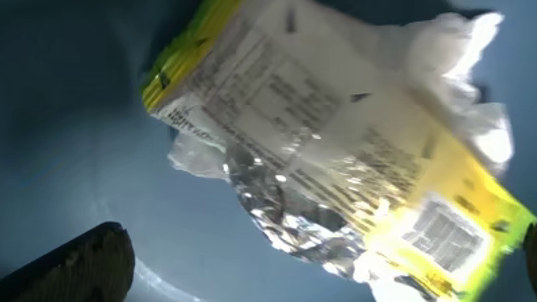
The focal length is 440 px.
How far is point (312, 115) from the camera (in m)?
0.113
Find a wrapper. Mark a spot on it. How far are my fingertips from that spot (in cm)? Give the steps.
Where the fingertips would meet: at (321, 244), depth: about 9.5 cm
Wrapper: at (320, 107), depth: about 11.3 cm
Forward = object depth - fingertip depth = 11.3 - 9.5 = 1.8 cm
Right of the fingertips: about 0.0 cm
Down from the fingertips: about -2.9 cm
Distance = sqrt(forward^2 + right^2 + down^2) = sqrt(1.8^2 + 0.0^2 + (-2.9)^2) = 3.4 cm
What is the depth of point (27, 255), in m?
0.112
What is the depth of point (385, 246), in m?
0.122
